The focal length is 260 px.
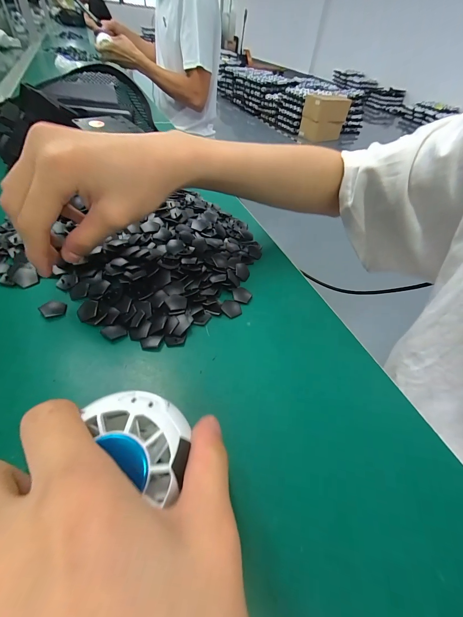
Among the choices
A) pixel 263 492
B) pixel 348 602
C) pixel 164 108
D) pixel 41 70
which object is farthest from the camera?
pixel 41 70

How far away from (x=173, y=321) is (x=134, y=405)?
10.2cm

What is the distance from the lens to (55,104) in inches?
14.93

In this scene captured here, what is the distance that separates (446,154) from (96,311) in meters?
0.30

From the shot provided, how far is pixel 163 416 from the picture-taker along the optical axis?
0.12 m

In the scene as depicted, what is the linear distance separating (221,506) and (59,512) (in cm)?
5.1

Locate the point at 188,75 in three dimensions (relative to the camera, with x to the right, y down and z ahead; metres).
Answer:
(-0.155, -0.839, 0.946)

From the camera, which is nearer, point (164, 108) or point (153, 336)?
point (153, 336)

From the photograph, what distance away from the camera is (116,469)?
8.6cm

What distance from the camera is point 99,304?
22.3 centimetres

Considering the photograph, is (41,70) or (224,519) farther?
(41,70)

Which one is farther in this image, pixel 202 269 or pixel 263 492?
pixel 202 269

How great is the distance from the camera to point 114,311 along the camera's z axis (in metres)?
0.22

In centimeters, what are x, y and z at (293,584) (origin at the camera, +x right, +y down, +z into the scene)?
(3.7, 16.5, 15.7)

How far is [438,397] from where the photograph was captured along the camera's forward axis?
0.726ft

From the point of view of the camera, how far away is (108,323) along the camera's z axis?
0.701 feet

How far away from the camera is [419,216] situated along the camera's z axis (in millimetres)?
242

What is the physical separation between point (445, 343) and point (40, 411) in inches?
10.38

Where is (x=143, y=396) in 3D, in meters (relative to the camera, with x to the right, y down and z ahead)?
(-0.043, 0.043, 0.129)

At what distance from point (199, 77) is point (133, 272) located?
1.07m

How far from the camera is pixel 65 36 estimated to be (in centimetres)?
180.5

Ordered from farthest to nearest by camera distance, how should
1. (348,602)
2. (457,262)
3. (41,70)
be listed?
(41,70) > (457,262) > (348,602)

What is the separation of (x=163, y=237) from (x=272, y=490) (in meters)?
0.24
